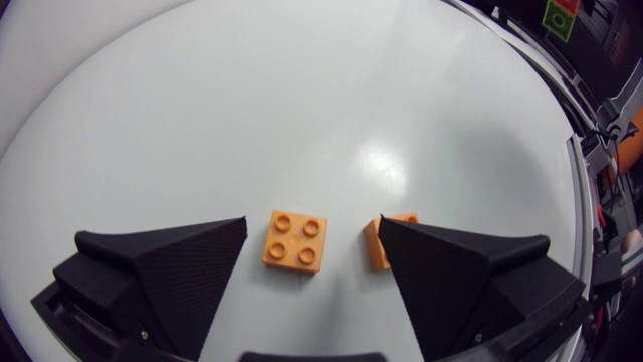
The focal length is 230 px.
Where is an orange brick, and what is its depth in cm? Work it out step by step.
Position in the image: (293, 247)
Opposite edges: (266, 237), (323, 246)
Span in the image = √((323 − 266)² + (246 − 237)²) = 58 px
Real span ≈ 3.1 cm
Distance from the camera = focal length × real span / span in the image = 230 × 3.1 / 58 = 12.3 cm
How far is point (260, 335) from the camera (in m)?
0.102
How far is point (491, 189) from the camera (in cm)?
17.1
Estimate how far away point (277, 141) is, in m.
0.178
